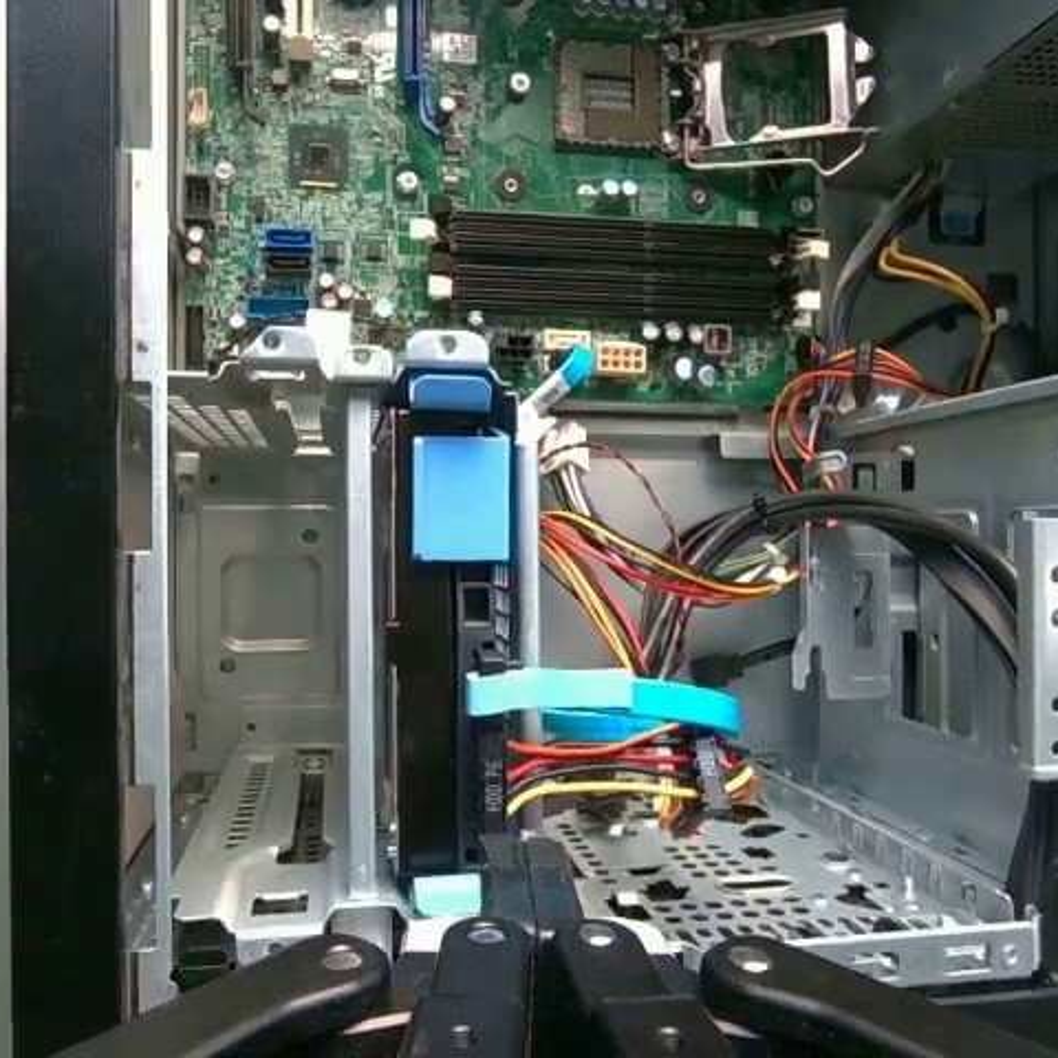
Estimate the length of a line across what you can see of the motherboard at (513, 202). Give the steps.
Real span ≈ 24.1 cm
Edge pixels: (181, 202), (814, 202)
Apparent span = 814 - 181 = 633 px
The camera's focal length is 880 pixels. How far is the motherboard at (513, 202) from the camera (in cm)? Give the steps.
Depth = focal length · real span / apparent span = 880 · 24.1 / 633 = 33.5 cm
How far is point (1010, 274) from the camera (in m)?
0.365
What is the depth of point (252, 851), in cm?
21.4
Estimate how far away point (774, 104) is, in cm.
34.1
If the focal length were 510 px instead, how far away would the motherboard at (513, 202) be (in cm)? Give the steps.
Depth = focal length · real span / apparent span = 510 · 24.1 / 633 = 19.4 cm
